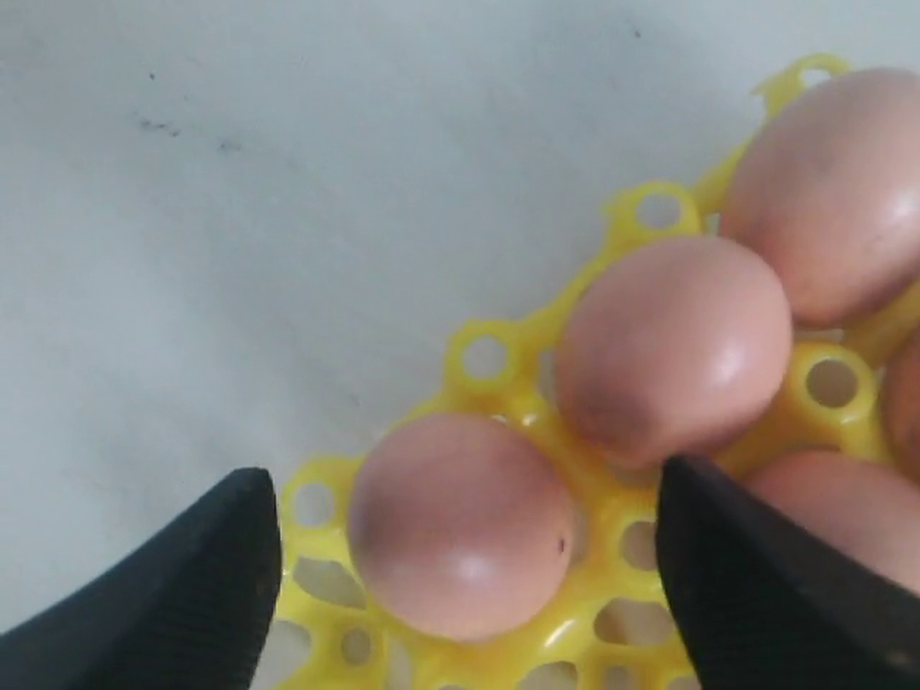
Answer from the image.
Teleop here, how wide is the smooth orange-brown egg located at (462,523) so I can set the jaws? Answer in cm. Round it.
4 cm
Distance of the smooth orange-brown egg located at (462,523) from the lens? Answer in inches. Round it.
That's 5 in.
